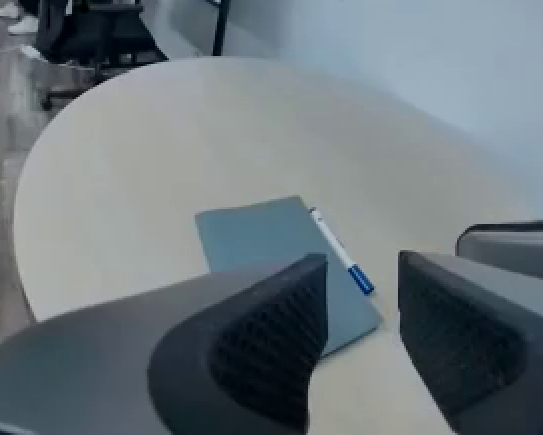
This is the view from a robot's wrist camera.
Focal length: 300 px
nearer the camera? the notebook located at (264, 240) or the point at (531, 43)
The notebook located at (264, 240)

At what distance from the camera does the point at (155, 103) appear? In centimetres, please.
Around 64 cm

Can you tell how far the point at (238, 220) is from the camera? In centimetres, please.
Around 46 cm

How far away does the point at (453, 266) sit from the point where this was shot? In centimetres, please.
Around 10 cm

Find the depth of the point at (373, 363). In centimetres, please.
Around 35 cm

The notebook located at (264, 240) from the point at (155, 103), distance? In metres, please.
Around 0.41 m

